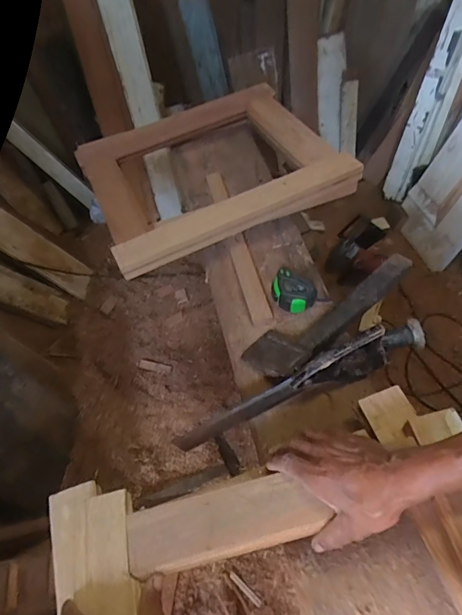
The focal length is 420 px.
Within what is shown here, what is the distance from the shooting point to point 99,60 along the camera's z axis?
1231mm

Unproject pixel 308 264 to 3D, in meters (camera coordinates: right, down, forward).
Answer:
(0.143, -0.081, 0.777)

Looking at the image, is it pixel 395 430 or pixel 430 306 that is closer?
pixel 395 430

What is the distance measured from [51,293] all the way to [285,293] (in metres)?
0.932

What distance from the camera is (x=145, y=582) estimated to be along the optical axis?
0.463 meters

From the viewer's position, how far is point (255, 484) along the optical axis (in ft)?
1.623

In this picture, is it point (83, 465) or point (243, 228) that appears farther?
point (83, 465)

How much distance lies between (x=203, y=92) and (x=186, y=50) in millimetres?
154

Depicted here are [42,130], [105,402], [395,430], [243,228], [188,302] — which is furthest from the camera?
[42,130]

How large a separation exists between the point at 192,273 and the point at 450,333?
3.124ft

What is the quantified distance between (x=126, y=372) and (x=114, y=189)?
25.04 inches

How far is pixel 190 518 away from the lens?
0.485 metres

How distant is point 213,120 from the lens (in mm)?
967

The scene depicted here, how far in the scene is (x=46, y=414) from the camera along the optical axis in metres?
1.072

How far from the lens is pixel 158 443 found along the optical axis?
3.745ft

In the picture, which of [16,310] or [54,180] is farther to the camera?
[54,180]

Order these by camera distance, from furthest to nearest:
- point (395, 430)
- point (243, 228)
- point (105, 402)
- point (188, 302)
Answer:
point (188, 302), point (105, 402), point (243, 228), point (395, 430)

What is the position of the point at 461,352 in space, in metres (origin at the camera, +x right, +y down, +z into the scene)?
(0.802, 0.156, 1.453)

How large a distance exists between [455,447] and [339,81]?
143.8 centimetres

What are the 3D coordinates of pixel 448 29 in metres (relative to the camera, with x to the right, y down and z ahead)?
(0.726, -0.928, 1.397)

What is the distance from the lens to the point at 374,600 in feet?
1.645

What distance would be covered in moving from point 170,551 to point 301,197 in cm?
60.8

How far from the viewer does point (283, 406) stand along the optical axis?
0.641 metres
